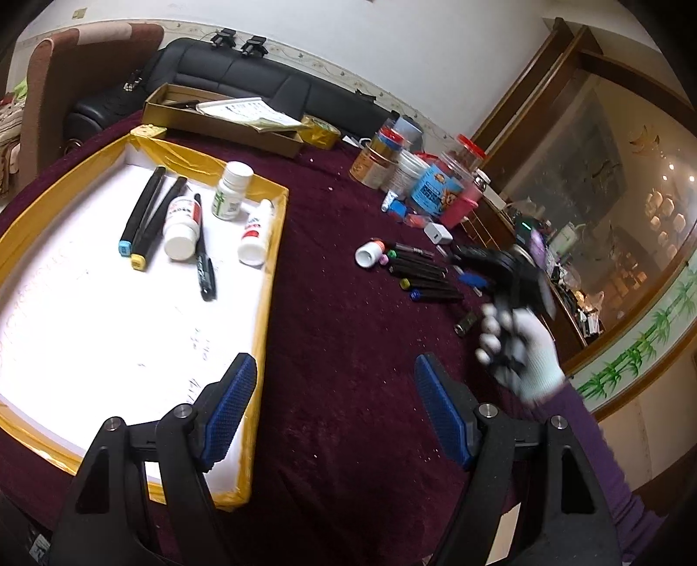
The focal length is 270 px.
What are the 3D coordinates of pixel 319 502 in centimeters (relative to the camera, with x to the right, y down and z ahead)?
(-1.1, 15.0, 14.1)

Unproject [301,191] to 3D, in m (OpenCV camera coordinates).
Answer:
(-0.053, -0.148, 0.403)

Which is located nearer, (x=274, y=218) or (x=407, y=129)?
(x=274, y=218)

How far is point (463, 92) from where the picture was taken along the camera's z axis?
1394mm

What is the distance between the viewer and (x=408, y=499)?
0.169 m

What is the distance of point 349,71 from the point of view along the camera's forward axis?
1.307m

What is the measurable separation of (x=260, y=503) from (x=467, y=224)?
5.074 ft

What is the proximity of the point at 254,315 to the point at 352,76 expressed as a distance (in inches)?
69.92

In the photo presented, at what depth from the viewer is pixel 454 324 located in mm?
385

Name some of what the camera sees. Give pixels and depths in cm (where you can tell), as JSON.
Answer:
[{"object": "yellow-edged tray", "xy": [267, 278]}, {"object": "pen", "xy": [204, 257], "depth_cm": 21.4}, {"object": "maroon desk", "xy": [349, 304], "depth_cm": 29.3}]

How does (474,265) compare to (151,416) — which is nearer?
(151,416)

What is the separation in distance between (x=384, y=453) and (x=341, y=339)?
0.377 ft

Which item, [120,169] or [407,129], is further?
[407,129]

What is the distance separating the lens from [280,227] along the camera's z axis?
0.250m

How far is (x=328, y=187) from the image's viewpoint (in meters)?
0.462

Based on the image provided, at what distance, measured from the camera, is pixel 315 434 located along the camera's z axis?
7.02 inches

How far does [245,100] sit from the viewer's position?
0.471m

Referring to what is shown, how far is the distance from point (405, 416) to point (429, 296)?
0.196 meters
